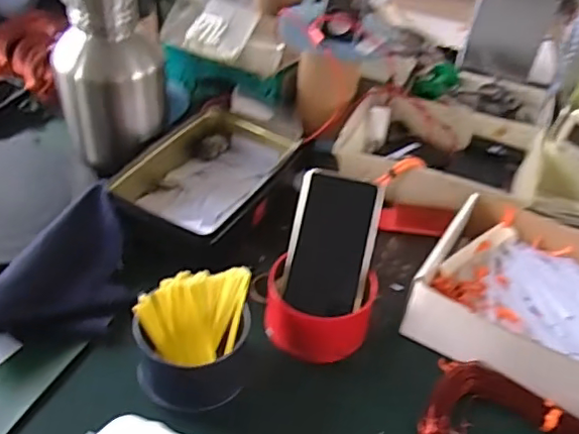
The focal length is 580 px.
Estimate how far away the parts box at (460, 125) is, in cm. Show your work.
Opposite edges: (339, 171), (521, 201)
Physical size ≈ 23.9 cm
Size in pixels = sqrt((521 - 339)^2 + (201 - 171)^2) = 184 px
Distance from the camera = focal length * physical size / size in pixels = 580 * 23.9 / 184 = 75.3 cm
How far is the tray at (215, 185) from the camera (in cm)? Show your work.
Opposite edges: (109, 191), (299, 142)
Physical size ≈ 23.7 cm
Size in pixels = sqrt((299 - 109)^2 + (191 - 142)^2) = 196 px
Distance from the camera = focal length * physical size / size in pixels = 580 * 23.7 / 196 = 70.1 cm
